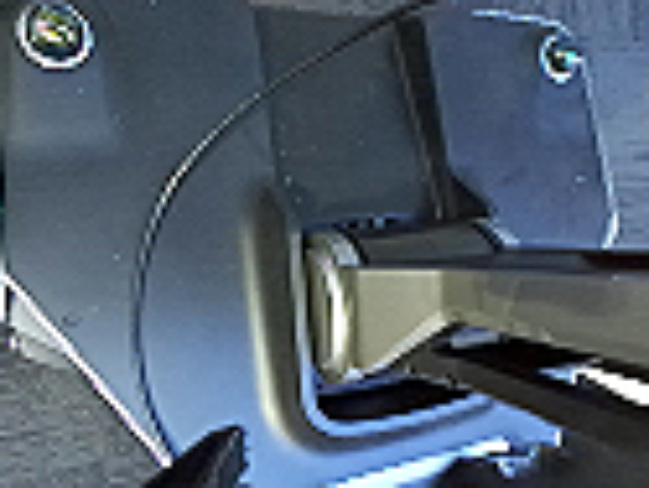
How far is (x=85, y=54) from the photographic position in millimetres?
377

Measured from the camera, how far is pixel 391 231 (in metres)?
0.393

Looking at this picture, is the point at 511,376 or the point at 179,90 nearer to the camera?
the point at 511,376

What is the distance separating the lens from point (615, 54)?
3.230 feet

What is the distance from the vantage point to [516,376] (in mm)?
241

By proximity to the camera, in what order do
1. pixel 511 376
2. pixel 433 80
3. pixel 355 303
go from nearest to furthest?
pixel 511 376, pixel 355 303, pixel 433 80

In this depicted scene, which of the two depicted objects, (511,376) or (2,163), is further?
(2,163)

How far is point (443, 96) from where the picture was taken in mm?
518

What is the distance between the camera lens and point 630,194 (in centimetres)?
99.4

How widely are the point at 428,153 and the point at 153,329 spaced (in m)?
0.341

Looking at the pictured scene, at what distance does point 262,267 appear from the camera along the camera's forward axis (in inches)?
15.83

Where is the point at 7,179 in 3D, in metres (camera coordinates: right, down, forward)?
(-0.246, -0.051, 0.350)

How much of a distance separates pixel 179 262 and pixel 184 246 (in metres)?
0.014

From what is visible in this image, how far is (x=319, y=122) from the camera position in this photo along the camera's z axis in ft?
1.615

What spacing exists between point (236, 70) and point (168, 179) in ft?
0.404

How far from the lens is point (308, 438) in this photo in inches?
15.69

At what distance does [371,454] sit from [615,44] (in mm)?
986

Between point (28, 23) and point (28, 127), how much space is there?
3.24 inches

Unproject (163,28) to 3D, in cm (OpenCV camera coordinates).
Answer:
(-14.3, -19.1, 41.0)

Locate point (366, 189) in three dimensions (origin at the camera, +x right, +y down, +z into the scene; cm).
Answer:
(4.3, -5.7, 49.4)

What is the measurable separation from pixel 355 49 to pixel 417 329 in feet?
1.199

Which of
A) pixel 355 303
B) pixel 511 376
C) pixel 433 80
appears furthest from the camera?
pixel 433 80
